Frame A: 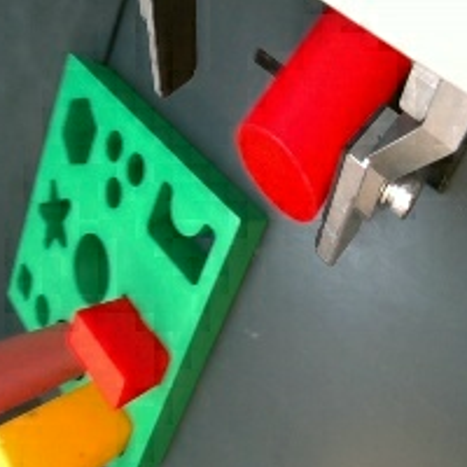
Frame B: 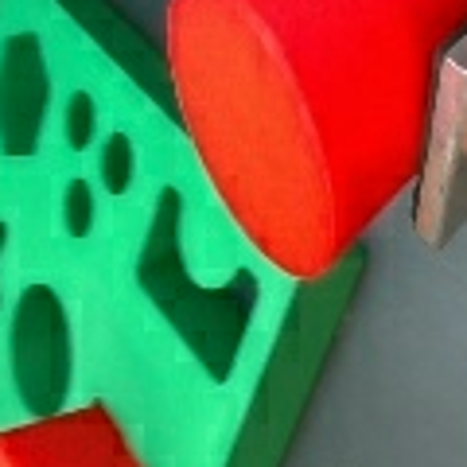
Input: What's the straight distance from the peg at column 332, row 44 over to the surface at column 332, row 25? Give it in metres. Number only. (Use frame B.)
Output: 0.003
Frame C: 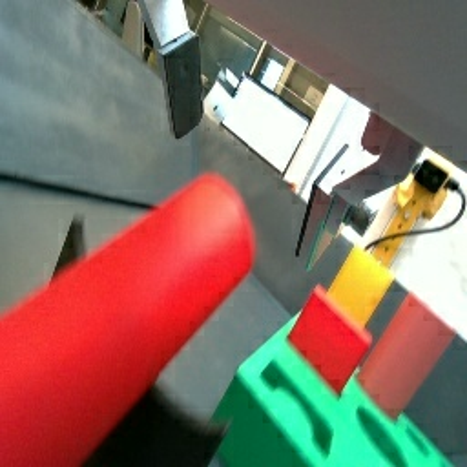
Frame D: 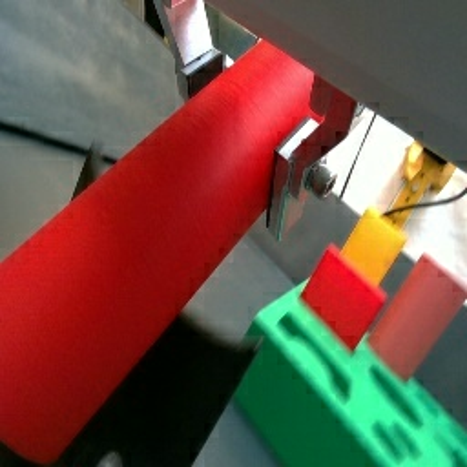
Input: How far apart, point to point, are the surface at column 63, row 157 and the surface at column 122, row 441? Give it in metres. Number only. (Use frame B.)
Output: 0.108
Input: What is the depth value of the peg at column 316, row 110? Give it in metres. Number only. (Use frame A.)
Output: 0.163
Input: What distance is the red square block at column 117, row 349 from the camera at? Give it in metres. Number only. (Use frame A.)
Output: 0.276
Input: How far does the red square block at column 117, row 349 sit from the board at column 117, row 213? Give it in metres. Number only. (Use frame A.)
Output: 0.095
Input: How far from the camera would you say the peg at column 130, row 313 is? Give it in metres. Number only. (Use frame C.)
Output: 0.104
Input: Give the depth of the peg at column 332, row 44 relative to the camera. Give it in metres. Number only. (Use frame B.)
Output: 0.111
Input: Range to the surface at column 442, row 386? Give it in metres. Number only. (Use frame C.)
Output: 0.431
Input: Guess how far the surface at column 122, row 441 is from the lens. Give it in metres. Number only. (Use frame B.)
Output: 0.285
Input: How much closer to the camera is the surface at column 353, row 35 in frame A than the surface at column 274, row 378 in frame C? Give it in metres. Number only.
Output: 0.076
